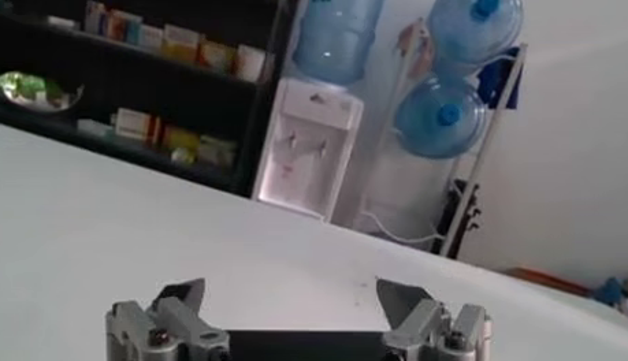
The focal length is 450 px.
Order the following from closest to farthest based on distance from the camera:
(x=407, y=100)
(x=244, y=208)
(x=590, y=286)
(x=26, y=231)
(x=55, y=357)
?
(x=55, y=357), (x=26, y=231), (x=244, y=208), (x=407, y=100), (x=590, y=286)

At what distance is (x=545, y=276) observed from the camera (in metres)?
2.044

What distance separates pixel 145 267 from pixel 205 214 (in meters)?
0.158

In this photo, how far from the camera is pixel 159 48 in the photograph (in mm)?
1770

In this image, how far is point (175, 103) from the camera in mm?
1897

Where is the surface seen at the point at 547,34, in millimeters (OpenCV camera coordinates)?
(870, -546, 1764)

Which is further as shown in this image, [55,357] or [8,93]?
[8,93]

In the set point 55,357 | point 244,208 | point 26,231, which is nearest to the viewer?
point 55,357

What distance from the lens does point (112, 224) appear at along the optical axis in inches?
18.83

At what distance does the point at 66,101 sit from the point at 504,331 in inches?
76.15

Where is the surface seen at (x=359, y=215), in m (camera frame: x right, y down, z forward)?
(0.190, 0.151, 1.978)

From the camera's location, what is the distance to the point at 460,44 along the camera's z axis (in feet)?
4.672

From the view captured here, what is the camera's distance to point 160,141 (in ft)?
6.236

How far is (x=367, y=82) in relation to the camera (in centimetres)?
186.0

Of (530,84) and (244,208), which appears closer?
(244,208)

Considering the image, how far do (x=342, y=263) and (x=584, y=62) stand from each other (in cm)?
166.5

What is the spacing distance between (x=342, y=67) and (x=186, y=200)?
1.095m

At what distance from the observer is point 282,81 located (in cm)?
151.8

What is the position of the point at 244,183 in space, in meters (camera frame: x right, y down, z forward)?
(-0.279, 0.013, 1.754)

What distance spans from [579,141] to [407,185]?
680 millimetres

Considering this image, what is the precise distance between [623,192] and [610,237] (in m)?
0.199

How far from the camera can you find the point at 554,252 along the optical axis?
2.022 meters

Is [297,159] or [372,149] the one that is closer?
[297,159]
